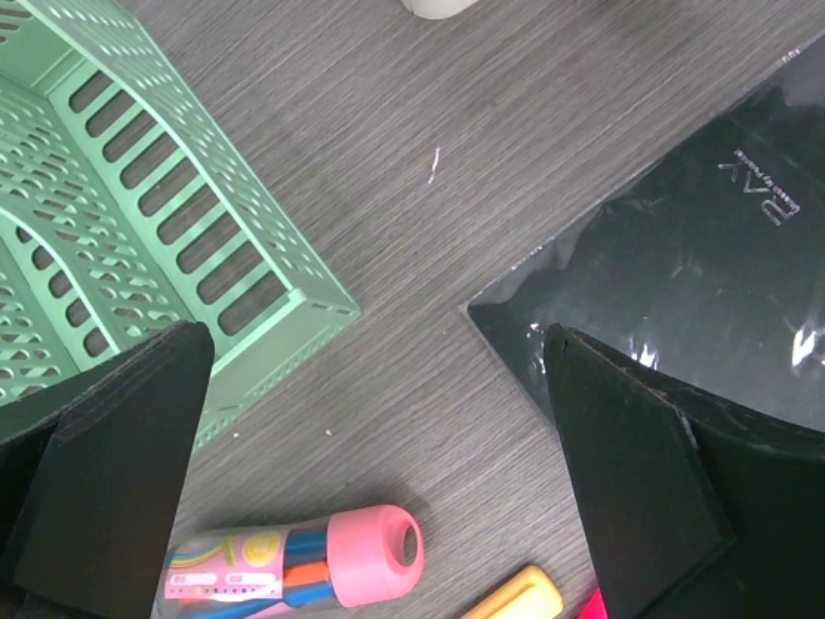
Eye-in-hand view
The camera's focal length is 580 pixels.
[request] If a box is put right beside the yellow-capped highlighter at <530, 596> on its right-hand side in the picture, is it horizontally closer to the pink-capped marker tube at <353, 559> than the yellow-capped highlighter at <530, 596> is?
[reply] no
[request] Turn the photo upside down with a half-turn. Is the yellow-capped highlighter at <530, 596> then to the right or left of the pink-capped marker tube at <353, 559>?
[reply] left
